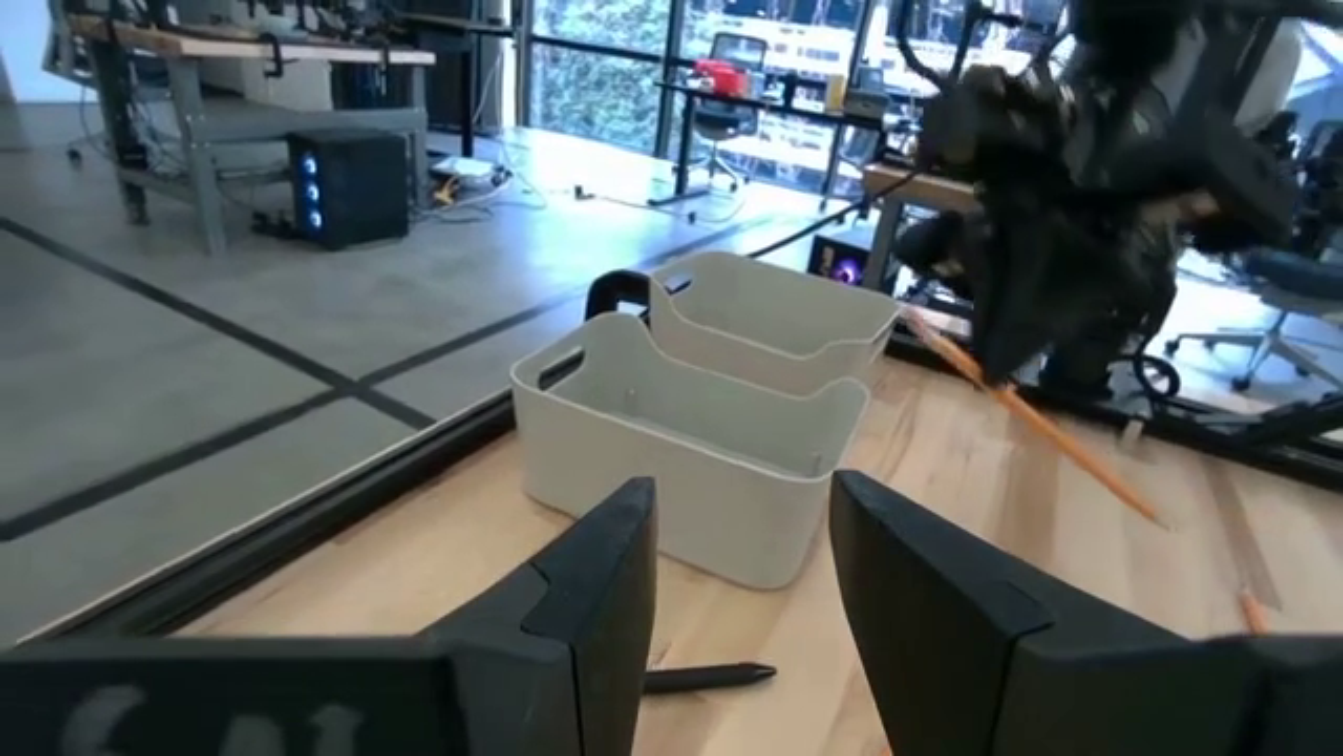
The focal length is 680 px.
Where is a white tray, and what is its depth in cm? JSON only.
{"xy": [785, 328], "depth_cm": 63.1}
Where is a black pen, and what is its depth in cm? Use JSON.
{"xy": [729, 675], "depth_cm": 31.4}
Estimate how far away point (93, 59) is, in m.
2.719
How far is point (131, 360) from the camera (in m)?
2.006
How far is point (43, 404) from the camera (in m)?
1.768
